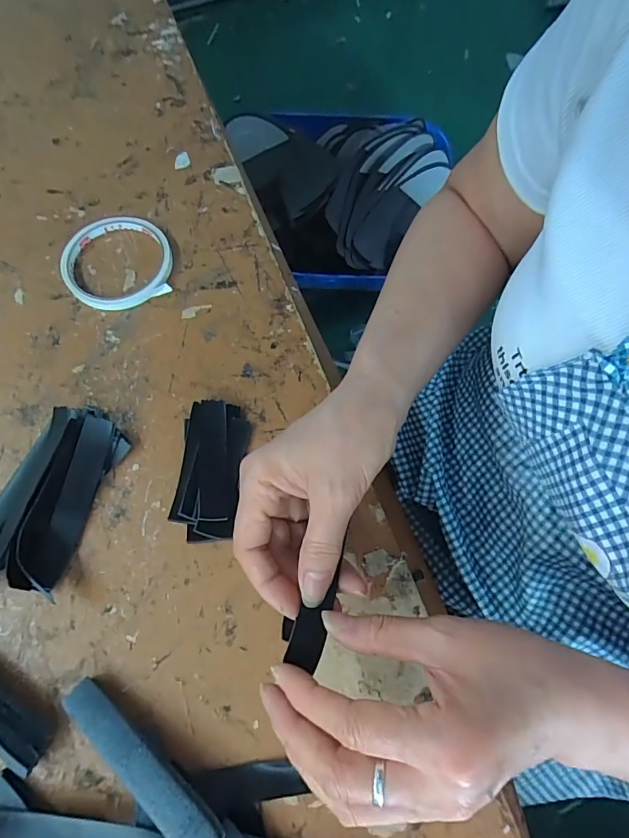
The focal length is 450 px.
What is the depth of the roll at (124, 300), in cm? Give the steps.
Edge pixels: (59, 264), (173, 264)
Actual size ≈ 9.6 cm
Apparent size = 173 - 59 = 114 px
Depth = focal length · actual size / apparent size = 450 · 9.6 / 114 = 37.9 cm
